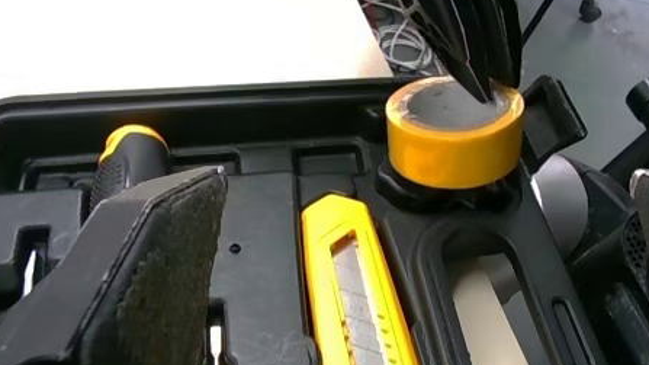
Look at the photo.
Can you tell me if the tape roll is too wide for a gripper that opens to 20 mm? Yes.
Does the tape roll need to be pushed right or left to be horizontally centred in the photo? Left.
